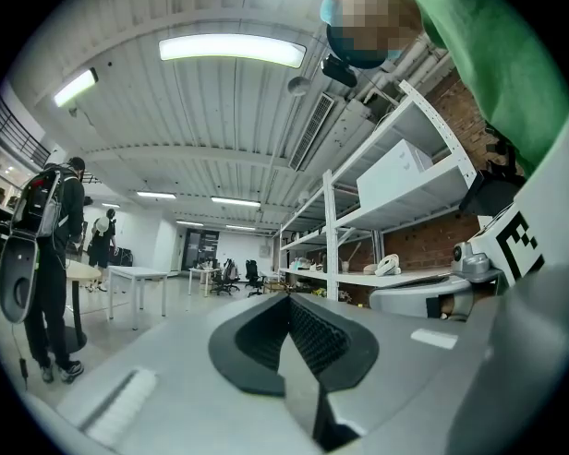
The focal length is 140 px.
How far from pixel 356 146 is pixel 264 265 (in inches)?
211.16

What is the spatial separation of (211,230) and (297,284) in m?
4.544

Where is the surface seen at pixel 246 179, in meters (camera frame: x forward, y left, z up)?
(3.025, 0.875, 1.095)

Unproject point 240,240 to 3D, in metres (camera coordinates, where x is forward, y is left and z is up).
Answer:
(5.748, 1.857, -0.549)

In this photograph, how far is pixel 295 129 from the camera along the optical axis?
1.771 metres

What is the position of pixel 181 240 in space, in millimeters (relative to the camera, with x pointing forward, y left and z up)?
(5403, 4578, -583)

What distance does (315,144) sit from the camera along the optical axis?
1.701m

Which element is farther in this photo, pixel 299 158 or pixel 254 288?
pixel 254 288

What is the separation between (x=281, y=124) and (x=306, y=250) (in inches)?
96.23

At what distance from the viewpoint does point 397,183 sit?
1.923ft

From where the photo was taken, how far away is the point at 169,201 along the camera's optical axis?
3983mm

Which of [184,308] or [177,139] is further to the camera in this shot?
[184,308]

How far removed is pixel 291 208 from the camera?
4.442 metres

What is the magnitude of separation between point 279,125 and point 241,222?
4.473 metres

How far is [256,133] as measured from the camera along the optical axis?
1837 millimetres

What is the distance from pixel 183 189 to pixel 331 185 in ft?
12.865

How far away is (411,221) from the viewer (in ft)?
3.048

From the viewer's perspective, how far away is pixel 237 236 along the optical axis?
574.6 cm

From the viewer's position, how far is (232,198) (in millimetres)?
3175

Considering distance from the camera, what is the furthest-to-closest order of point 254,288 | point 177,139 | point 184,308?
point 254,288 > point 184,308 > point 177,139

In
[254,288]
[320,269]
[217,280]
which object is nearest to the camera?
[320,269]

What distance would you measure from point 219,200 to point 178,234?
13.070ft

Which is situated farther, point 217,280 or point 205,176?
point 217,280
